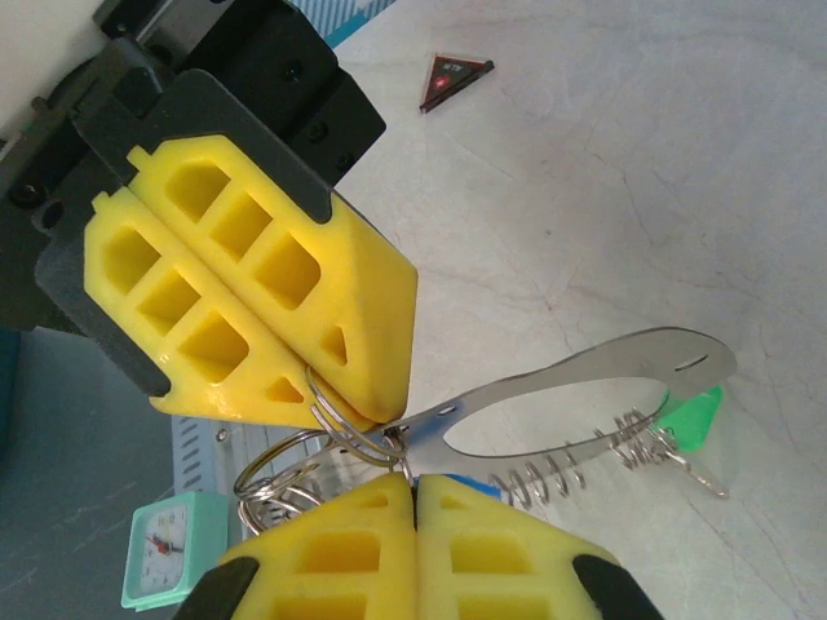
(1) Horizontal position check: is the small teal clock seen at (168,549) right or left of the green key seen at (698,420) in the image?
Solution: left
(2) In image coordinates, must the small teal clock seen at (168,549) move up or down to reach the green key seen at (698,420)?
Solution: up
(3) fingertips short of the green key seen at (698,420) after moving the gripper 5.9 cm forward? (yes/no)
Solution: yes
